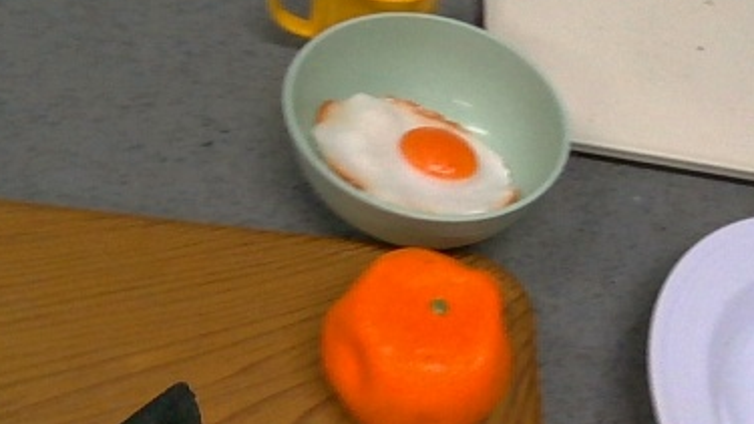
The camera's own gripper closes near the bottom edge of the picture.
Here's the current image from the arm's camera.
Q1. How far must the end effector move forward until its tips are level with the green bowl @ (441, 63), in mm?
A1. ~338 millimetres.

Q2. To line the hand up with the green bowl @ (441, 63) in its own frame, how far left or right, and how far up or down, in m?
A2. 0.017 metres to the left, 0.049 metres down.

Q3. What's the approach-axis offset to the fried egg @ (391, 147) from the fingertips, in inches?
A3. ~11.4 inches.

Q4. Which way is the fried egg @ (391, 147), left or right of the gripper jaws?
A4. Left.

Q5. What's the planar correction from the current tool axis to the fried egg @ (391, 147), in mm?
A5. 41 millimetres to the left, 76 millimetres down.

